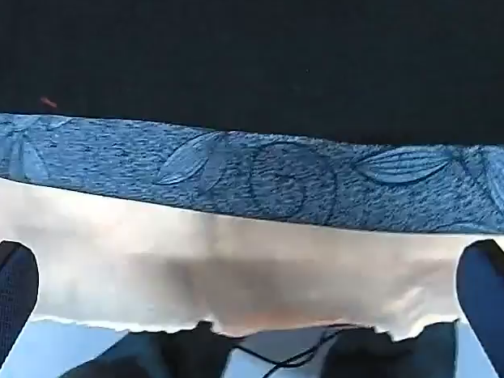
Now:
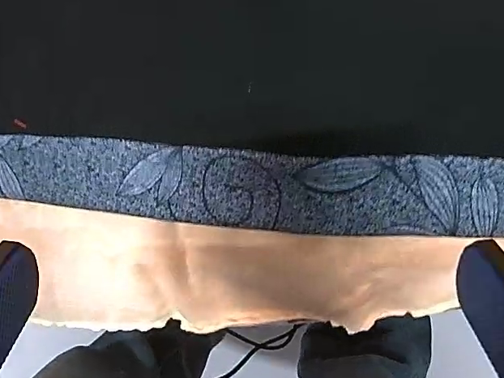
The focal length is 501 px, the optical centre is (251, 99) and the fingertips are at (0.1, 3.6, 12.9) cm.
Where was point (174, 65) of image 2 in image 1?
[224, 43]
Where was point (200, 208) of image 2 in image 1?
[246, 199]
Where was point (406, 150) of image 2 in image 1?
[474, 139]
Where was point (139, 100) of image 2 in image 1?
[184, 81]
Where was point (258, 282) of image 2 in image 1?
[304, 282]
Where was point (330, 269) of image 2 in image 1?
[383, 269]
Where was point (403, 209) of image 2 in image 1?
[468, 204]
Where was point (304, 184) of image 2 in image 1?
[363, 174]
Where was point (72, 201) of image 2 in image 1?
[103, 188]
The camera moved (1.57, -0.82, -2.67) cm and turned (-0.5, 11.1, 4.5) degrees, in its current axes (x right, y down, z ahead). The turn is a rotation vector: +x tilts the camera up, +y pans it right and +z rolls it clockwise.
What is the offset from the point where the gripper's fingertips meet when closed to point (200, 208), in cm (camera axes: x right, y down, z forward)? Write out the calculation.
Match in image 1: (246, 199)
Lens distortion: too large to triangulate
Depth by eye: about 32.2 cm
Right of the camera = (x - centre x) * depth / focal length = (200 - 251) * 32.2 / 501 = -3.3 cm
Down from the camera = (y - centre y) * depth / focal length = (208 - 99) * 32.2 / 501 = 7.0 cm
Offset = (right, down, depth) - fingertips = (-3.3, 7.0, 32.2) - (0.1, 3.6, 12.9) = (-3.4, 3.4, 19.3) cm
Between the fingers? no
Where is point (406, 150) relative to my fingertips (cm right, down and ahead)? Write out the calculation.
Match in image 1: (474, 139)
Lens distortion: too large to triangulate
Depth by eye: about 28.6 cm
Right of the camera: about 9.2 cm
Down from the camera: about 3.0 cm
Offset = (right, down, depth) - fingertips = (9.2, 3.0, 28.6) - (0.1, 3.6, 12.9) = (9.1, -0.6, 15.7) cm
Between the fingers? no
